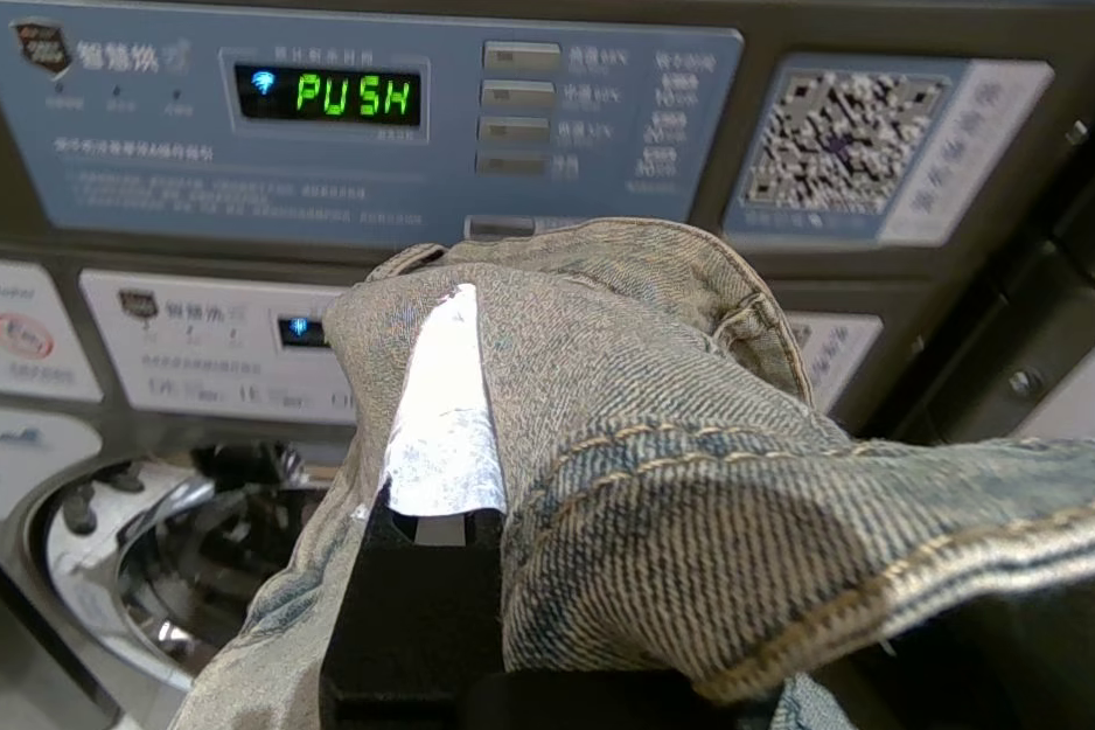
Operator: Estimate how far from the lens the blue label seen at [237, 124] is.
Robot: About 29.5 centimeters
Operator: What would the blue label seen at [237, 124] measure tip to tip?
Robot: About 27.6 centimeters
